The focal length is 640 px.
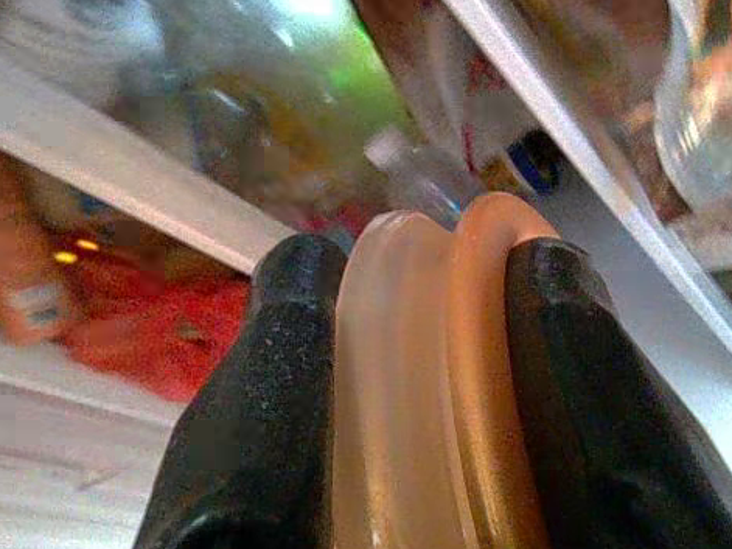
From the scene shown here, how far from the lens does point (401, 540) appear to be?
0.219 ft

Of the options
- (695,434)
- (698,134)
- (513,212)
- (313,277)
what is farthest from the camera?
(698,134)

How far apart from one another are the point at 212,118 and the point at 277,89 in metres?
0.05

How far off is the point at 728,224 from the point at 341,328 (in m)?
0.32

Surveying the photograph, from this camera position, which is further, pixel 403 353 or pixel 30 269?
pixel 30 269

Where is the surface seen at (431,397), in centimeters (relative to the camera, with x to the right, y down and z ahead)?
(0.8, 1.4, 7.4)

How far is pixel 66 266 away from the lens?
0.43 metres

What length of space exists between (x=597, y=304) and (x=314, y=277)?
36mm

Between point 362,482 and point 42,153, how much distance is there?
220mm

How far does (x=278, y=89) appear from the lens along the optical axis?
0.45 meters

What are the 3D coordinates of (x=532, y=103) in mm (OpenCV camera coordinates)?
(61, -63, 228)

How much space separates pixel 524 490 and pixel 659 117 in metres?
0.20

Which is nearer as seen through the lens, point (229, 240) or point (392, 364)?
point (392, 364)

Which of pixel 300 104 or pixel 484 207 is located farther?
pixel 300 104

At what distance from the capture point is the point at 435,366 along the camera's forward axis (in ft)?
0.25

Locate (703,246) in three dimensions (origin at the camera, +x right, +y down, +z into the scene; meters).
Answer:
(0.189, -0.016, 0.352)

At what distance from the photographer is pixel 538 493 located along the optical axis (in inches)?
2.61

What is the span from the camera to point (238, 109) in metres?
0.46

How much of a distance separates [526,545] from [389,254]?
4.3 cm

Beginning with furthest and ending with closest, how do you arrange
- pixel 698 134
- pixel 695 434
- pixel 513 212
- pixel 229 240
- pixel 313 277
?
pixel 229 240
pixel 698 134
pixel 513 212
pixel 313 277
pixel 695 434

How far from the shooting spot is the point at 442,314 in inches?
3.22

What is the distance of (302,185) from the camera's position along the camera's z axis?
1.615ft

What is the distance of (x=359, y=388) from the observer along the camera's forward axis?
0.251ft
